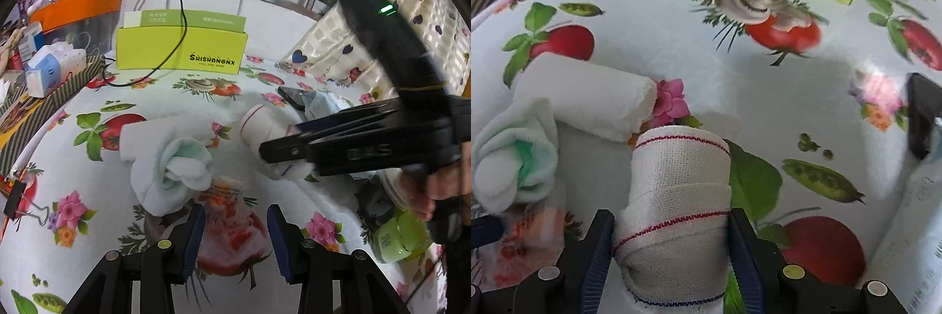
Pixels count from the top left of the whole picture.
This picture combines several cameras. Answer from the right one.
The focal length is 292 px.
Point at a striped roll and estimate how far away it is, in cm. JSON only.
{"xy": [678, 217], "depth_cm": 10.2}
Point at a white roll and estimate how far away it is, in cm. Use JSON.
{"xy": [586, 99], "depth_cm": 17.1}
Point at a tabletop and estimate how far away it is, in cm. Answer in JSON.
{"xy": [787, 103], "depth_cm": 18.0}
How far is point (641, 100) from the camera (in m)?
0.167
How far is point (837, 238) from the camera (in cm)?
14.0
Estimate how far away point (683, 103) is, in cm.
18.8
